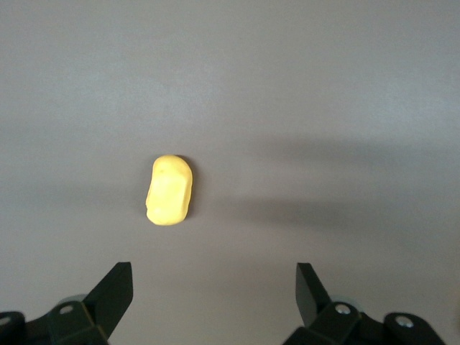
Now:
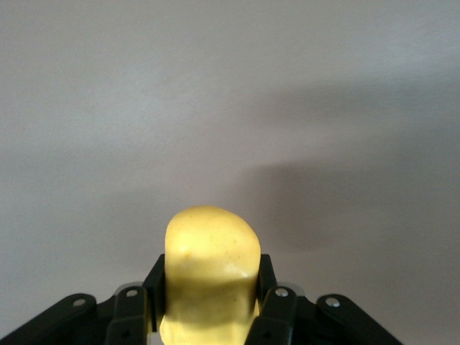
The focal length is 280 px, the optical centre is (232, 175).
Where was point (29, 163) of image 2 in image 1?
[110, 110]
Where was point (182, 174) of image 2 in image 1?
[228, 147]
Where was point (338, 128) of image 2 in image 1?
[346, 141]
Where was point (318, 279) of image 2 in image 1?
[306, 248]
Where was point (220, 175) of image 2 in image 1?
[256, 154]
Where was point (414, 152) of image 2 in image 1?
[392, 170]
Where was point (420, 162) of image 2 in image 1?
[395, 178]
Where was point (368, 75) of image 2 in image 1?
[375, 110]
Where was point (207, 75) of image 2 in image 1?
[266, 81]
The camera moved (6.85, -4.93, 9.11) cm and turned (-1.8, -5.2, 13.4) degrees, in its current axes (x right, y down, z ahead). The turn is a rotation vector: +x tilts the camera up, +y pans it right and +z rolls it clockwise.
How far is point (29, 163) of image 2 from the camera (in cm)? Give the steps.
Same point in image 1: (110, 110)
Lens distortion: small
With the camera's turn undone = (110, 110) rotated by (1.8, 5.2, -13.4) degrees = (126, 130)
Parallax in x = 126 − 29 = 97 px
Pixels from centre = 126 − 232 = -106 px
Depth = (focal length × move right − pixels from centre × move ahead) ÷ parallax = (280 × 6.85 − (-106) × 9.11) ÷ 97 = (1918 − (-965.66)) ÷ 97 = 2883.66 ÷ 97 = 29.7 cm
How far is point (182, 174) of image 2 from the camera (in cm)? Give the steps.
Same point in image 1: (228, 147)
Lens distortion: small
With the camera's turn undone = (228, 147) rotated by (1.8, 5.2, -13.4) degrees = (246, 137)
Parallax in x = 246 − 182 = 64 px
Pixels from centre = 246 − 232 = 14 px
Depth = (focal length × move right − pixels from centre × move ahead) ÷ parallax = (280 × 6.85 − 14 × 9.11) ÷ 64 = (1918 − 127.54) ÷ 64 = 1790.46 ÷ 64 = 28.0 cm
